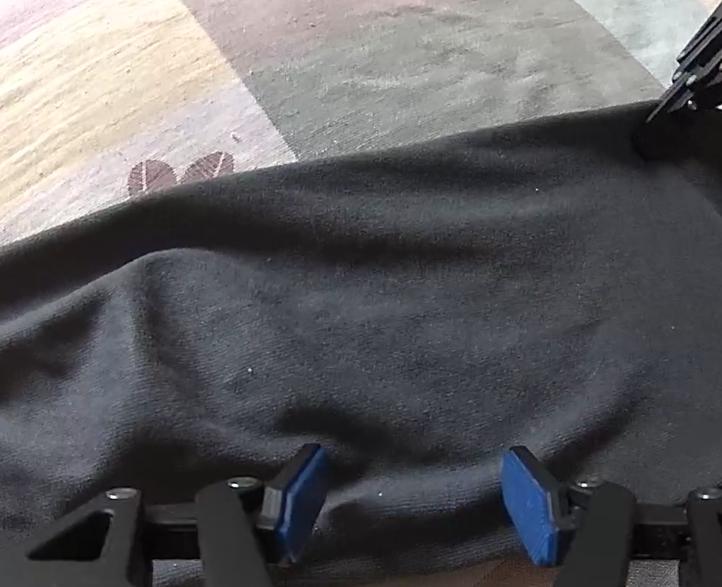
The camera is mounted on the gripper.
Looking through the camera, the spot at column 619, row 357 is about 21.3 cm away.
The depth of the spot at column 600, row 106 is 28.2 cm.
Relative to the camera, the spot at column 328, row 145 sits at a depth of 24.4 cm.
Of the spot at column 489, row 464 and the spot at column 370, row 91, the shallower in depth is the spot at column 489, row 464.
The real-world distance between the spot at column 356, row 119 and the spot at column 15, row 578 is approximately 23.0 cm.
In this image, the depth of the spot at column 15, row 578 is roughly 6.1 cm.
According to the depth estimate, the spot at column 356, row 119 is 25.1 cm from the camera.
